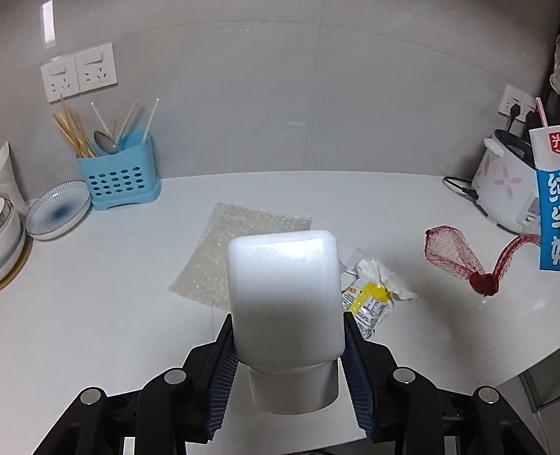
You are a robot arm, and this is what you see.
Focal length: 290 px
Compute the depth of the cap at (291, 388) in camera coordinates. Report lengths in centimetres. approx. 9.4 centimetres
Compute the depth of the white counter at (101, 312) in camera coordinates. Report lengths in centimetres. approx. 37.3 centimetres
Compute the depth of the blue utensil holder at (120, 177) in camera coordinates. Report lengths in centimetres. approx. 50.8 centimetres
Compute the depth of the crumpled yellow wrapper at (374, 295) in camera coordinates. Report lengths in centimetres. approx. 40.4 centimetres
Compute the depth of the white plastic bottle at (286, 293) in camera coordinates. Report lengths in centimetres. approx. 9.6 centimetres
